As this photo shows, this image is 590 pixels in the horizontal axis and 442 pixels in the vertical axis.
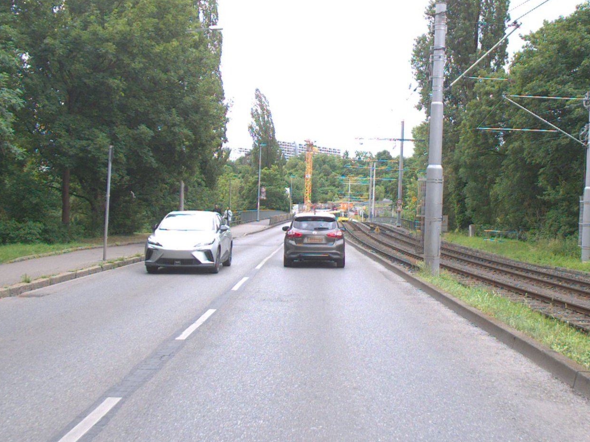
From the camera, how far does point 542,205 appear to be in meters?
51.4

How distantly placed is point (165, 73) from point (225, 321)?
811 inches

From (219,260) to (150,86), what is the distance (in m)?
14.9

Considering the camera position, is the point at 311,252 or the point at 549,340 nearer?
the point at 549,340

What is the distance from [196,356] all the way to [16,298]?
642 centimetres

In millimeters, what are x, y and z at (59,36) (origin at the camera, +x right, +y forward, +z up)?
(-8734, 28949, 6553)

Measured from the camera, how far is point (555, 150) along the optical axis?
35561mm

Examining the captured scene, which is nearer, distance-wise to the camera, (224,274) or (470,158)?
(224,274)

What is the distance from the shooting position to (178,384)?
22.4 feet

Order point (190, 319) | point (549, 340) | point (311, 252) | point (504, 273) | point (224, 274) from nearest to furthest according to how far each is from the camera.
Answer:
point (549, 340)
point (190, 319)
point (224, 274)
point (311, 252)
point (504, 273)

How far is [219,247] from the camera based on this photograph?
19.7m

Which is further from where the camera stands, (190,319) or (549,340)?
(190,319)

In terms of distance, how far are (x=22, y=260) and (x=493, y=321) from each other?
1428cm

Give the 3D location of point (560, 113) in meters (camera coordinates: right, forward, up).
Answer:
(12.54, 35.78, 4.84)

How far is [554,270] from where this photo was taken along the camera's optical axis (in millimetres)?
29442

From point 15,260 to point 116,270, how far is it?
301 cm

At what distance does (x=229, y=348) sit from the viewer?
870 centimetres

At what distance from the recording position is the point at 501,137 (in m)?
51.3

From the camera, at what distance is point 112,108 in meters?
29.5

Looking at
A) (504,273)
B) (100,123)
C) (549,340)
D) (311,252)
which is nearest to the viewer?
(549,340)

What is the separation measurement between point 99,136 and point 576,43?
22.6 meters

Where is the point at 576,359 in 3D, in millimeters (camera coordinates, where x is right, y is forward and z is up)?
(2738, 7372, -1291)

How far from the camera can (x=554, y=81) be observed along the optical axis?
36.0m
